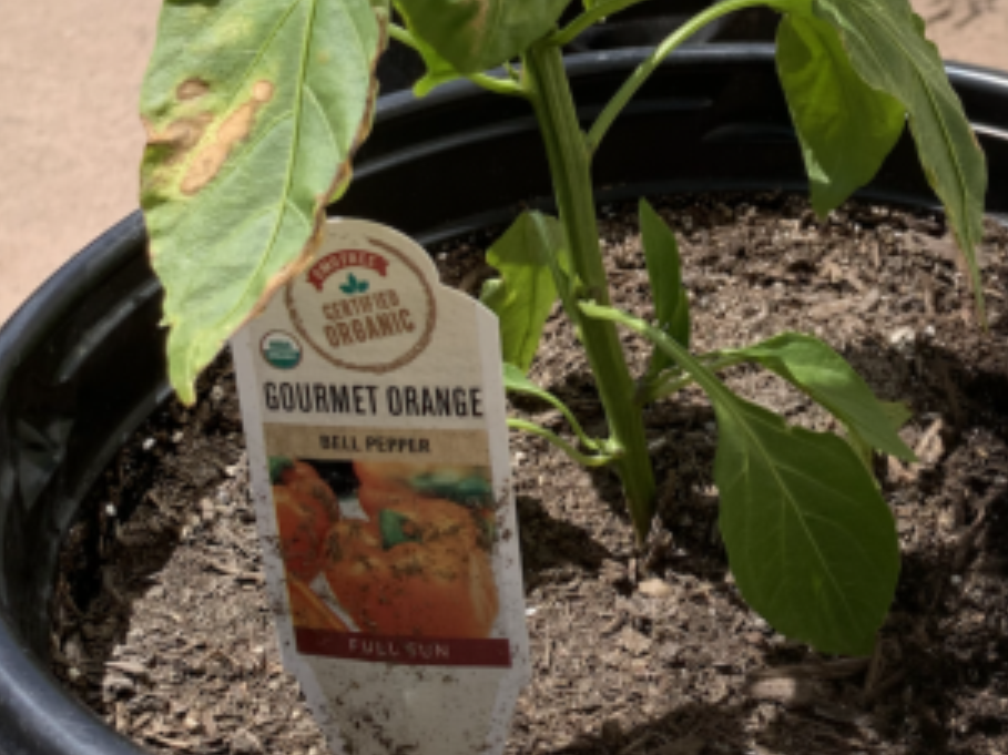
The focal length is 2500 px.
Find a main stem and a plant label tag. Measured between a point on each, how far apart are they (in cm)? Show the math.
Main stem: pixel (590, 274), depth ≈ 53.4 cm
Plant label tag: pixel (387, 520), depth ≈ 47.4 cm
Gap in the image plane ≈ 5.5 cm
Depth gap = 53.4 − 47.4 = 6.0 cm
Total distance = √(gap in the image plane² + depth gap²) = √(5.5² + 6.0²) = 8.1 cm
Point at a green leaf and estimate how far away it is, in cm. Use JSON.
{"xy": [254, 118], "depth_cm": 42.8}
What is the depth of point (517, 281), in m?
0.563
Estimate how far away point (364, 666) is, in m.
0.486
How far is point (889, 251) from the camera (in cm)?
65.7
